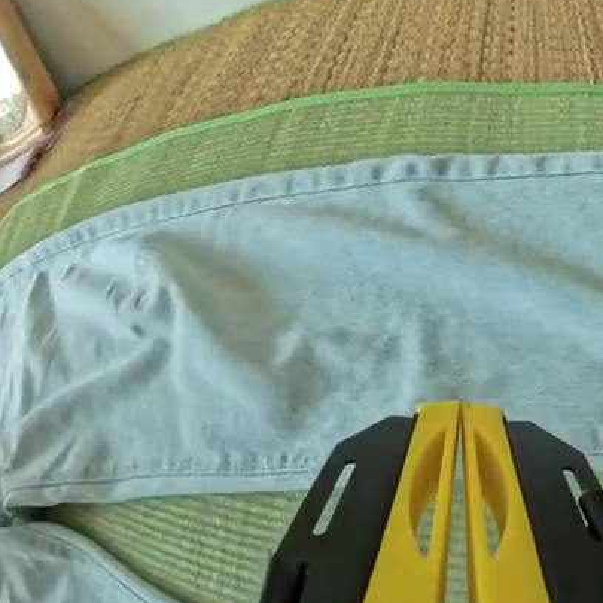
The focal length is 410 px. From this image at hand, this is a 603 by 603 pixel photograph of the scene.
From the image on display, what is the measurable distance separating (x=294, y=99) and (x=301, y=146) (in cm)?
6.1

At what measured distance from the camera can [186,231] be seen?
31.0 centimetres

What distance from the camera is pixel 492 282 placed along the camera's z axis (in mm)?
189

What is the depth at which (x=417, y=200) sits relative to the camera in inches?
9.14

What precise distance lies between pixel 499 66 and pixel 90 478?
398 millimetres

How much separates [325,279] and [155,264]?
0.459 ft

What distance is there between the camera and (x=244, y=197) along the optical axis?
0.975ft

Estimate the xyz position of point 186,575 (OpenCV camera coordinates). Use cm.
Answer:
(-7.5, 14.2, 20.2)

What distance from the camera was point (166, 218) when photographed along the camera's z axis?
0.330 m

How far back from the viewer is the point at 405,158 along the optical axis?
0.815ft

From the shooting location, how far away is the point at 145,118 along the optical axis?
17.49 inches

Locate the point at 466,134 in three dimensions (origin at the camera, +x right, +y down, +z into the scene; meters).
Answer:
(0.093, -0.108, 0.242)

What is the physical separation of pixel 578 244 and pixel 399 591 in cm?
18.8

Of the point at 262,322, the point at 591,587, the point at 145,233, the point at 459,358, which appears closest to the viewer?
the point at 591,587

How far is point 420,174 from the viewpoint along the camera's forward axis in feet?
0.781

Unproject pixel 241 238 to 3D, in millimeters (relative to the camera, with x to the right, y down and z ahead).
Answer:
(-39, -40, 279)

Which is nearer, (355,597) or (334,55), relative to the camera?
(355,597)

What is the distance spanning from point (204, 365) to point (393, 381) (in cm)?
11.4

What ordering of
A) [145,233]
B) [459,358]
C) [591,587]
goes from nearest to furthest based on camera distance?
[591,587]
[459,358]
[145,233]

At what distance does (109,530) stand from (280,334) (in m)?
0.172

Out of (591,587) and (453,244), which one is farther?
(453,244)

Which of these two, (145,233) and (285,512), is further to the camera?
(145,233)

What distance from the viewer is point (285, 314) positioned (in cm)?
23.6
